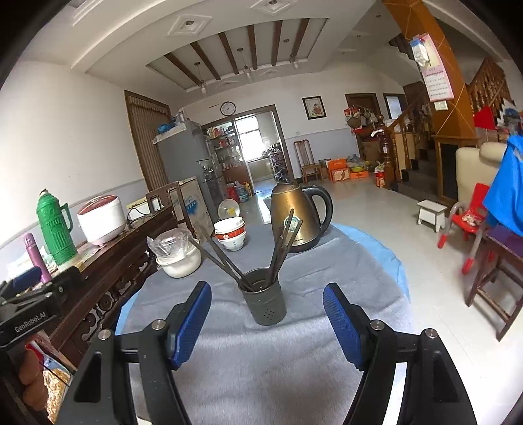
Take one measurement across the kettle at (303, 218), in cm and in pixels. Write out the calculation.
Physical span ≈ 20.5 cm
Opposite edges: (270, 209), (328, 226)
Span in pixels = √((328 - 270)² + (226 - 209)²) = 60 px
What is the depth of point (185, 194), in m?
2.206
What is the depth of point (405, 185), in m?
2.347
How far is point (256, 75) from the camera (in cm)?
340.0
